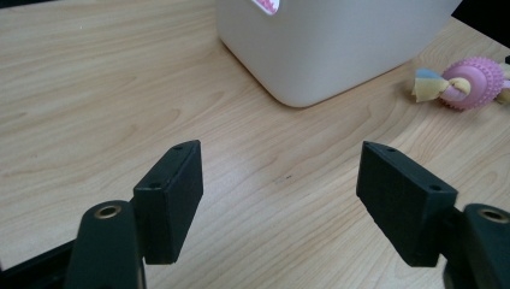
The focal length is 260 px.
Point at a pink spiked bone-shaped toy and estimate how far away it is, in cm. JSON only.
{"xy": [473, 82], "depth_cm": 27.2}
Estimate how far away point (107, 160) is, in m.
0.214
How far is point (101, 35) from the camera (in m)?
0.302
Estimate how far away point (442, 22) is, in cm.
29.5
